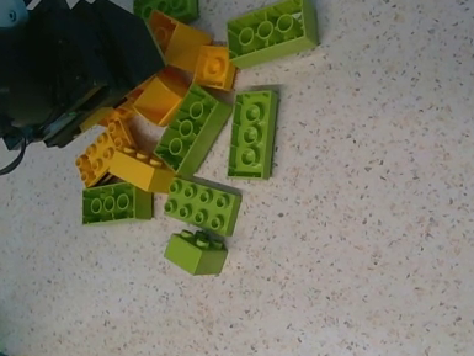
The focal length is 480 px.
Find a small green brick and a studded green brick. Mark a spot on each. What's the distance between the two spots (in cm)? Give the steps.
Small green brick: at (201, 255), depth ~ 33.7 cm
Studded green brick: at (201, 203), depth ~ 36.8 cm
Difference in the image plane ~ 3.6 cm
Depth difference = 36.8 - 33.7 = 3.1 cm
Straight-line distance = sqrt(difference in the image plane**2 + depth difference**2) = sqrt(3.6**2 + 3.1**2) = 4.8 cm
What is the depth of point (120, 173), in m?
0.383
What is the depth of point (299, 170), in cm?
34.0
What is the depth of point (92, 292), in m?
0.432
